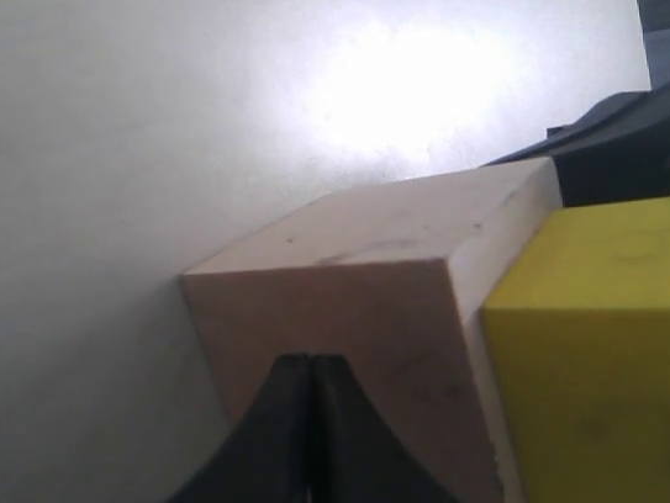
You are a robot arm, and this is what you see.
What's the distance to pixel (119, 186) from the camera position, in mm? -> 152 mm.
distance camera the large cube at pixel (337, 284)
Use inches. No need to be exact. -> It's roughly 5 in from the lens.
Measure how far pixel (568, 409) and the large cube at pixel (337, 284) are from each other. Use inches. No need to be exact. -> About 2 in.
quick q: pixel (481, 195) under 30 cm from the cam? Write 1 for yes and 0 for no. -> 1
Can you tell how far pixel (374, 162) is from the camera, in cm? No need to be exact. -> Its depth is about 25 cm.
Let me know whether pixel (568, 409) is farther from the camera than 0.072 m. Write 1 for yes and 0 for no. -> 1
